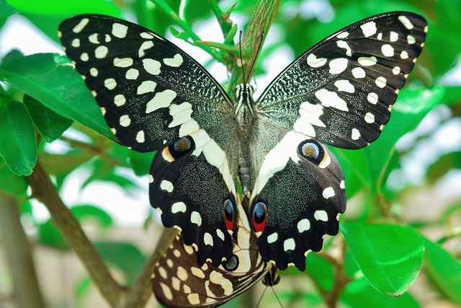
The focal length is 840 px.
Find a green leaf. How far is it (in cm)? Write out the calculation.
Location: (385, 254)
Edges: (343, 223), (415, 278)
Size in pixels = sqrt((415 - 343)^2 + (278 - 223)^2) = 91 px
Actual size: about 2.5 cm
Depth = focal length * actual size / size in pixels = 840 * 2.5 / 91 = 23.1 cm
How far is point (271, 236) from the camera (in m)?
0.238
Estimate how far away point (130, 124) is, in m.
0.227
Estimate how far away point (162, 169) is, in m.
0.238
